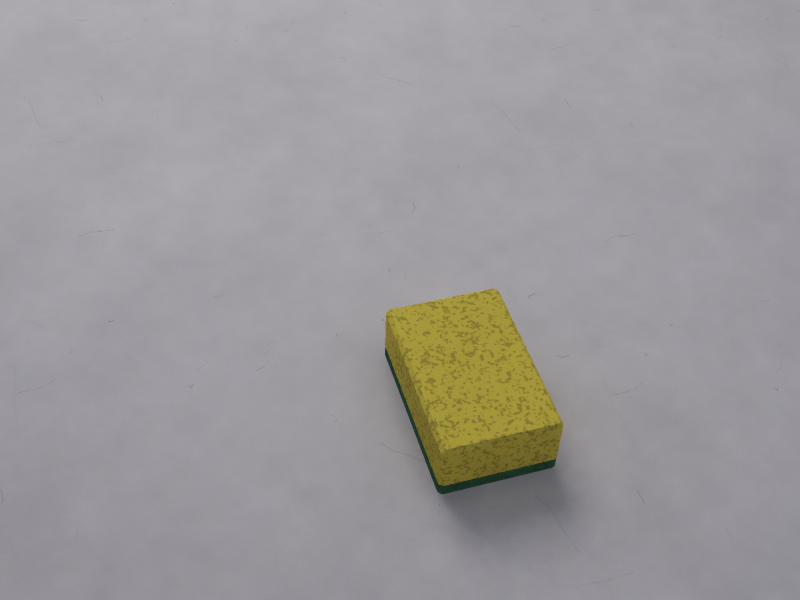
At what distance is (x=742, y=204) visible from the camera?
70.8 centimetres

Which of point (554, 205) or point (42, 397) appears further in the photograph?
point (554, 205)

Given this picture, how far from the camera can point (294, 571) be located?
0.531 metres

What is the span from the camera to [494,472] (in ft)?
1.836

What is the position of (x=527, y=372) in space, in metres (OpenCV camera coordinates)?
(0.062, 0.035, 0.569)

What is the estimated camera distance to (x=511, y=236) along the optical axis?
0.683m

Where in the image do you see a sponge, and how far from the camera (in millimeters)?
[471, 390], 561 millimeters

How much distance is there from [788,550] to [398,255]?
262 mm

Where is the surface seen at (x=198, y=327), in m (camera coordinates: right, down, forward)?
(-0.108, 0.015, 0.629)

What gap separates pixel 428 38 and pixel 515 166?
0.143 meters

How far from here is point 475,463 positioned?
0.549 meters

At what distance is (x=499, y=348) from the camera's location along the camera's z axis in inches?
22.80

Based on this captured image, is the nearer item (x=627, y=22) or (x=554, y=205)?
(x=554, y=205)

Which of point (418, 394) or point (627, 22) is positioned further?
point (627, 22)

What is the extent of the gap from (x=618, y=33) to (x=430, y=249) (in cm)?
25.8

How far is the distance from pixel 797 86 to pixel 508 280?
0.913 ft

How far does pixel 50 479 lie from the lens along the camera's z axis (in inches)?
22.07

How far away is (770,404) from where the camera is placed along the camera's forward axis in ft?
1.983
